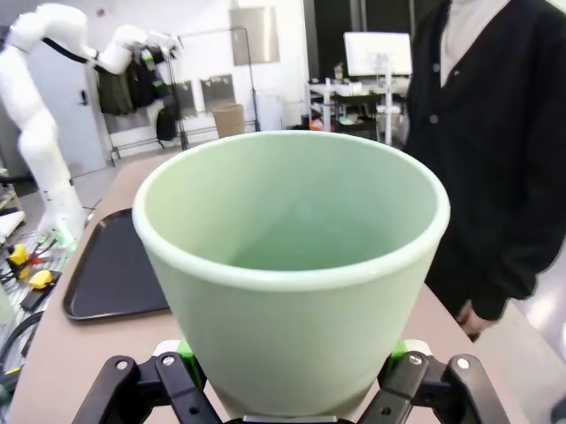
please estimate depth for the point at [328, 403]
Measure in mm. Use a full sentence. -> The photo places the point at [328, 403] at a depth of 85 millimetres.
Say the depth of the point at [84, 84]. Measure in mm. Use a full sentence. -> The camera is separated from the point at [84, 84] by 3179 millimetres.
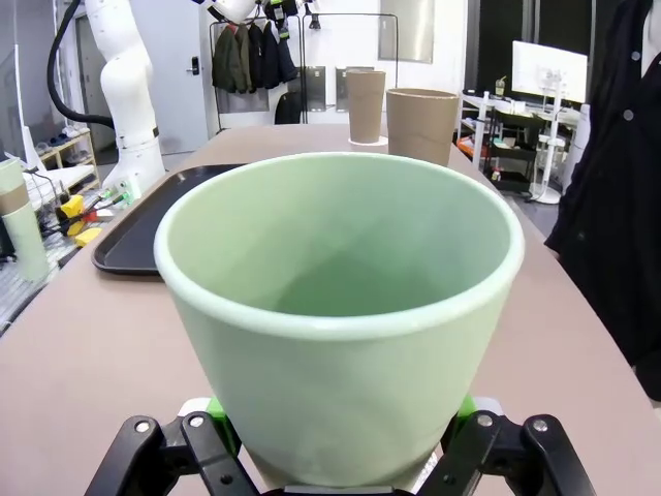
please estimate depth for the point at [345, 455]
Measure in mm. Use a full sentence. -> The photo places the point at [345, 455] at a depth of 75 millimetres.
Say the depth of the point at [379, 293]. Measure in mm. Use a full sentence. -> The camera is separated from the point at [379, 293] by 134 millimetres.
